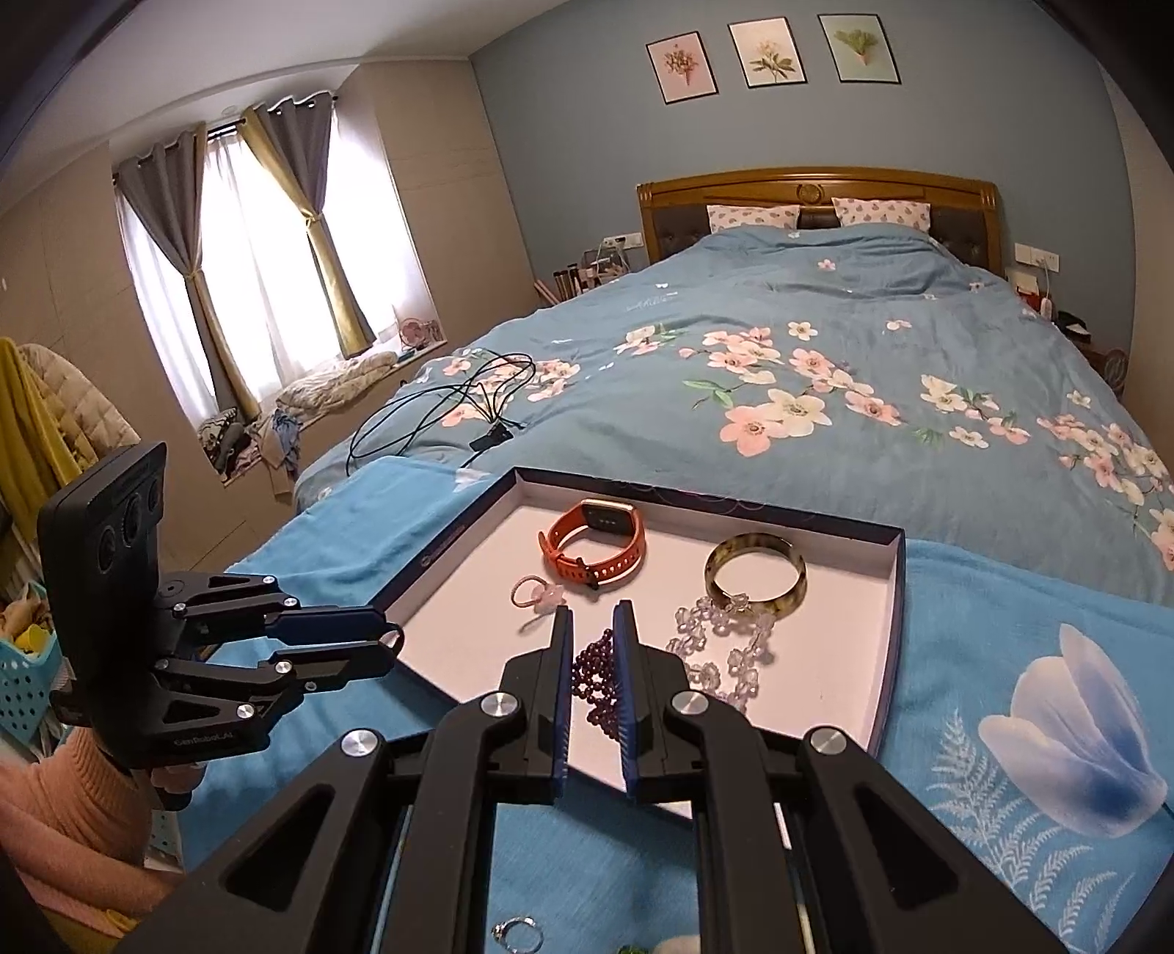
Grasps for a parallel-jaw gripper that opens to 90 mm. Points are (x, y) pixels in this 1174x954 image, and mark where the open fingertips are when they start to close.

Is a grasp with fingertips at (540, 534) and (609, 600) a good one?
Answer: Yes

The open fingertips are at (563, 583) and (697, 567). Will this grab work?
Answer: No

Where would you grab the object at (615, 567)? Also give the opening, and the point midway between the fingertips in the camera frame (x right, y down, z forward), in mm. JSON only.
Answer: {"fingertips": [[532, 565], [657, 530]], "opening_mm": 88, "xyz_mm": [4, 27, 303]}

